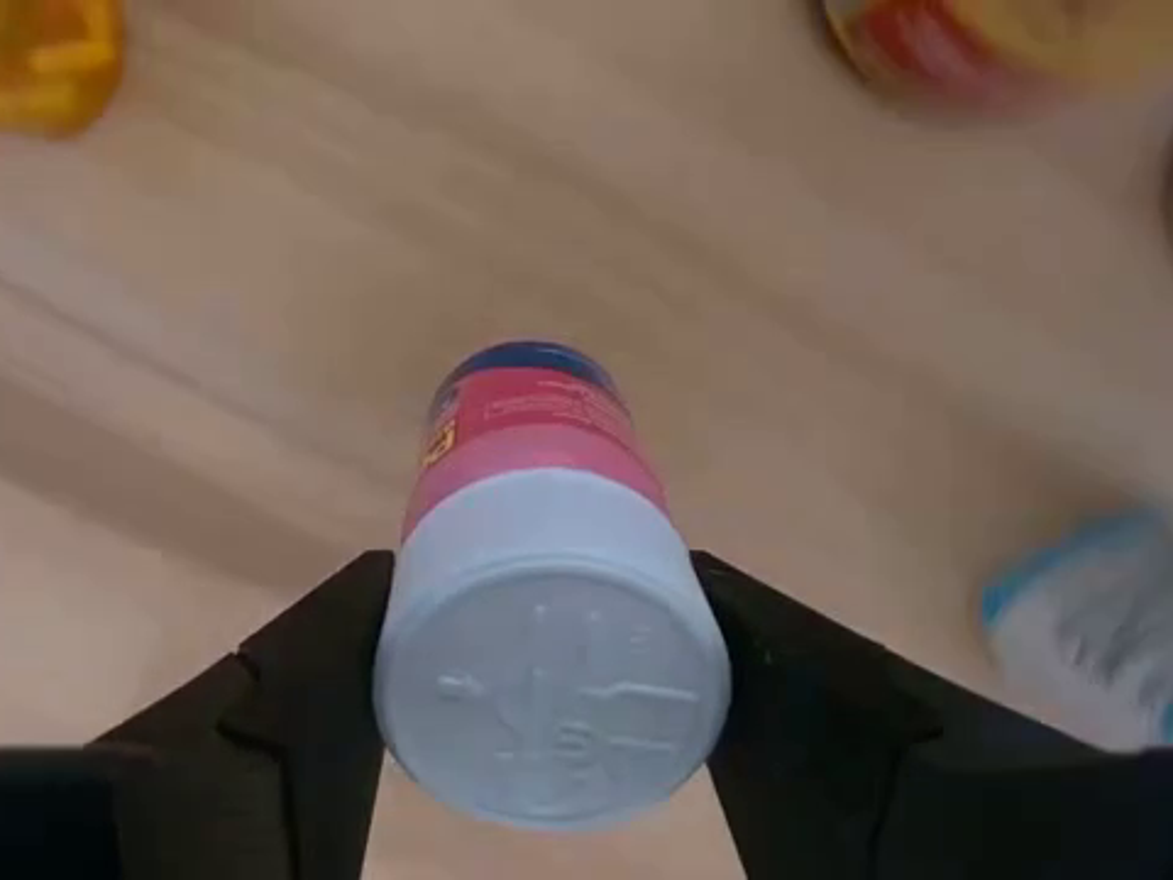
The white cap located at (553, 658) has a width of 0.04 m.
